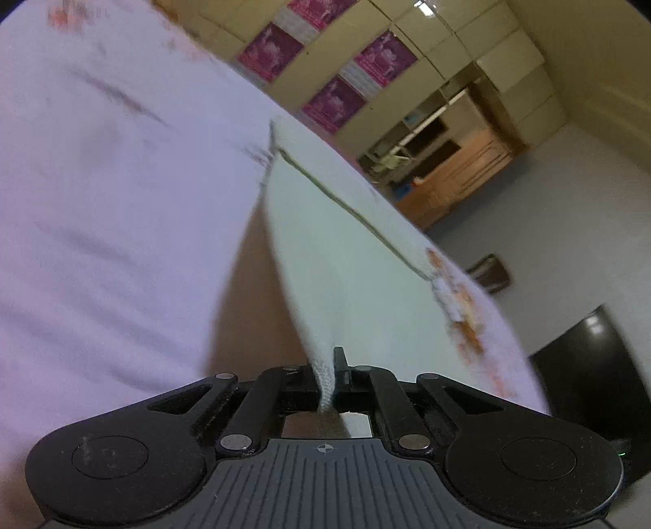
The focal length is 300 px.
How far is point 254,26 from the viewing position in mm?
1740

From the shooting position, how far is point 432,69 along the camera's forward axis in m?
2.10

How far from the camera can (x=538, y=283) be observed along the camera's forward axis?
6.805 feet

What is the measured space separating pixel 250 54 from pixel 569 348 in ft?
10.80

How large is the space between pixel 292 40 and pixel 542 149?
2.75 m

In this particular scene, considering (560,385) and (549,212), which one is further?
(549,212)

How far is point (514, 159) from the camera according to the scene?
2530mm

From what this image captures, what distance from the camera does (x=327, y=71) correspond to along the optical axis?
210.4cm

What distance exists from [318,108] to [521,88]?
6.952 feet

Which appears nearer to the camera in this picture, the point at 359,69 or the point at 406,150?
the point at 359,69

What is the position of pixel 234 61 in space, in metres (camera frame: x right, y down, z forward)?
(-0.741, -1.793, 1.929)

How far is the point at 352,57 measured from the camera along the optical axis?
2018 millimetres

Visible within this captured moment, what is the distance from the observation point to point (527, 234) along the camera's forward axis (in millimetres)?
2324

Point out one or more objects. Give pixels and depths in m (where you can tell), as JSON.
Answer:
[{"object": "wooden door", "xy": [460, 179], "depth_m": 3.009}, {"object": "lilac floral bedsheet", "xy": [114, 228]}, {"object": "pale cream knit garment", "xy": [350, 261]}, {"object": "chair", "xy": [490, 271], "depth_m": 2.470}]

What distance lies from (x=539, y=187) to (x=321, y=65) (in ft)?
7.71

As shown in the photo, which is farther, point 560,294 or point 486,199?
point 486,199

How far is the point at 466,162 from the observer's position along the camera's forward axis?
10.019 ft

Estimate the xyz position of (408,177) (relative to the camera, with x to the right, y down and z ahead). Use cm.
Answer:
(150.4, -186.1, 509.5)
